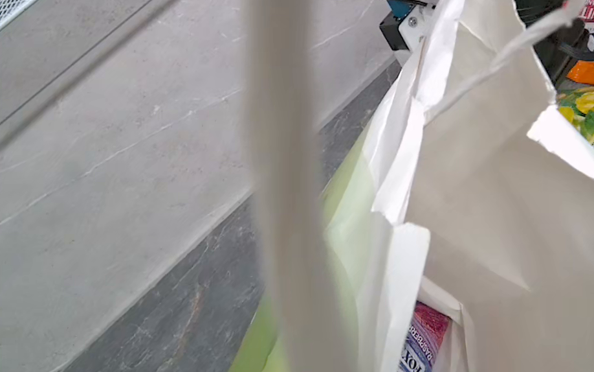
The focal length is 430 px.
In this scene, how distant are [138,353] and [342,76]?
0.392 meters

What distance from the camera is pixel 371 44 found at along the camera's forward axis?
582 mm

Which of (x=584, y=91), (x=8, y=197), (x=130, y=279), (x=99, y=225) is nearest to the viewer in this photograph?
(x=584, y=91)

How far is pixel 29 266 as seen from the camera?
54.4 cm

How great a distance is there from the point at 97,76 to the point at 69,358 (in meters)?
0.320

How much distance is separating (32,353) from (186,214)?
0.745 feet

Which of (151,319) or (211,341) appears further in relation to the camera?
(151,319)

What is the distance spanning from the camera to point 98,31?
0.468m

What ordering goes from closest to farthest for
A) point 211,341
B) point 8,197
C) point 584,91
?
point 584,91 → point 211,341 → point 8,197

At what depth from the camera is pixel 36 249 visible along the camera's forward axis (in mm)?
539

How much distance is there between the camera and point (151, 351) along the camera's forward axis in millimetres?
510

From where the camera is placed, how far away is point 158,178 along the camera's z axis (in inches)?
21.86

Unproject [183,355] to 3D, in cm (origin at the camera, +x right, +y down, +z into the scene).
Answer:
(-11.0, 15.9, 47.7)

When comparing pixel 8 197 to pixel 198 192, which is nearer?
pixel 8 197

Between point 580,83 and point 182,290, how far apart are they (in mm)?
479

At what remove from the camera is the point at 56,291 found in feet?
1.862

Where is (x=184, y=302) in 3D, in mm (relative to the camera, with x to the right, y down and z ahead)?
(-121, 121, 525)

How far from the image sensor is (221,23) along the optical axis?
50.6cm

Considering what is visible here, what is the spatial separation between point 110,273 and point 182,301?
11.3cm

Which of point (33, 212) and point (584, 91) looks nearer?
point (584, 91)

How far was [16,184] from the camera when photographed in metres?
0.503

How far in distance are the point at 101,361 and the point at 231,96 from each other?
1.046ft

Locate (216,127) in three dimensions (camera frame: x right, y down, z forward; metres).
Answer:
(-0.093, -0.069, 0.555)
